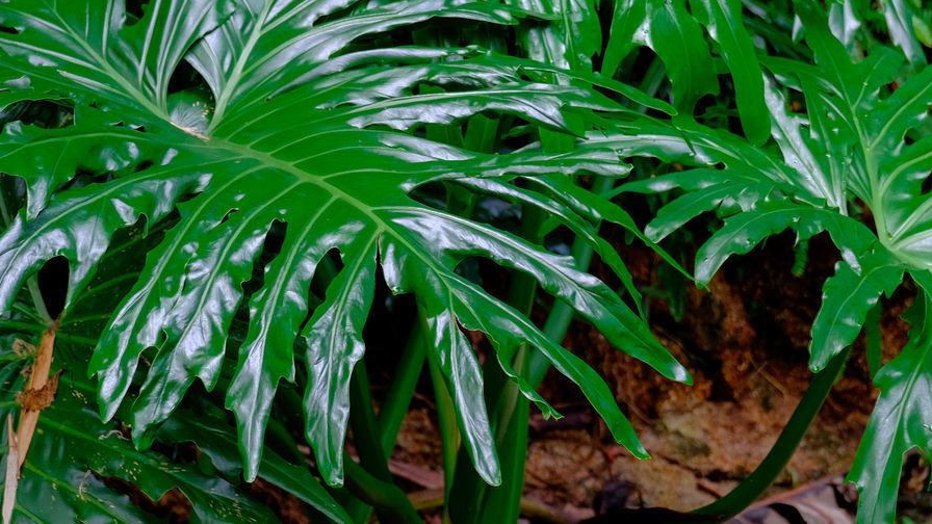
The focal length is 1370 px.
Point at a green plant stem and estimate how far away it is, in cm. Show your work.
Position in the image: (402, 387)
Edges: (384, 453), (418, 315)
Size in the image = √((418 − 384)² + (453 − 315)²) = 142 px
Physical size ≈ 17.0 cm
Distance from the camera = focal length × physical size / size in the image = 1370 × 17.0 / 142 = 164.0 cm
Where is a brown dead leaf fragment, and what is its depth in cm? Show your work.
Position in the image: (36, 392)
Edges: (19, 468), (52, 323)
Size in the image = √((52 − 19)² + (468 − 323)²) = 149 px
Physical size ≈ 13.0 cm
Distance from the camera = focal length × physical size / size in the image = 1370 × 13.0 / 149 = 119.5 cm
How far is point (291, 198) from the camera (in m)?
1.06
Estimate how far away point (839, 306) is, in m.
1.14
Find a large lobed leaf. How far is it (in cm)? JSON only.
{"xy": [255, 150], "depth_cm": 113.7}
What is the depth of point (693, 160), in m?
1.25
